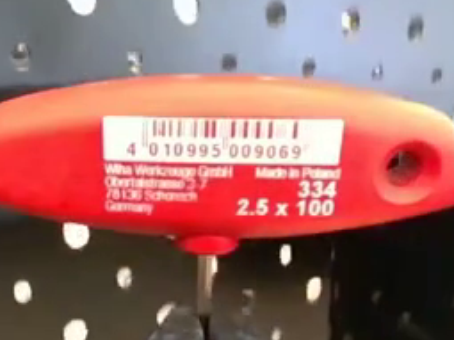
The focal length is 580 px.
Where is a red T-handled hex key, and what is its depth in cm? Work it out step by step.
Position in the image: (210, 161)
Edge pixels: (216, 75), (216, 253)
Size in the image = 253 − 75 = 178 px
Actual size ≈ 3.0 cm
Depth = focal length × actual size / size in the image = 580 × 3.0 / 178 = 9.8 cm
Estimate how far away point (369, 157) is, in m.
0.092
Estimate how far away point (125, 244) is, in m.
0.147
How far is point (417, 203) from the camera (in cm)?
9.6
